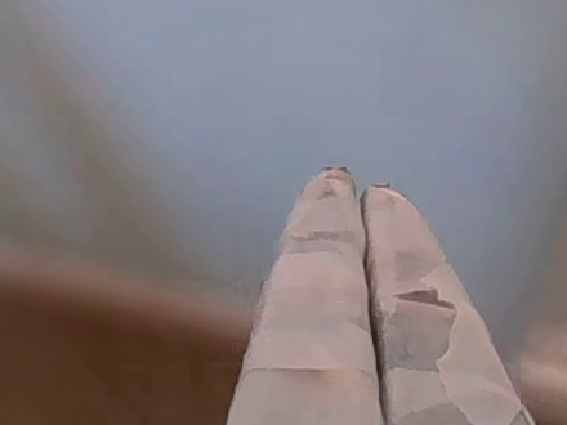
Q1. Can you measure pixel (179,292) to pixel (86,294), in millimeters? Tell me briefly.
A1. The distance separating pixel (179,292) and pixel (86,294) is roughly 101 mm.

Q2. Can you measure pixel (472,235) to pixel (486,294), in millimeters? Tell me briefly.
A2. The distance separating pixel (472,235) and pixel (486,294) is roughly 78 mm.

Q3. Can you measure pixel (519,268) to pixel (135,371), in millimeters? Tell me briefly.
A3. The distance separating pixel (519,268) and pixel (135,371) is roughly 424 mm.

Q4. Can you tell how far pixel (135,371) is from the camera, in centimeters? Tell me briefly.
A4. Relative to the camera, pixel (135,371) sits at a depth of 82.8 cm.

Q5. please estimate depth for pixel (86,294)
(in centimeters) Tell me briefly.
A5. Pixel (86,294) has a depth from the camera of 81.9 cm.

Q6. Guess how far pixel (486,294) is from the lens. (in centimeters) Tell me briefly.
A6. The z-distance from the camera to pixel (486,294) is 59.8 cm.

